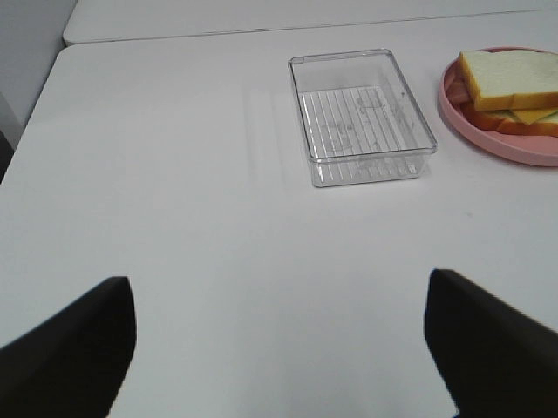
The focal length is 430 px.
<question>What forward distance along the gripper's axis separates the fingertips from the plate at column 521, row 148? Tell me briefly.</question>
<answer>About 349 millimeters, forward only.</answer>
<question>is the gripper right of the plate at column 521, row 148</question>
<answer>No.</answer>
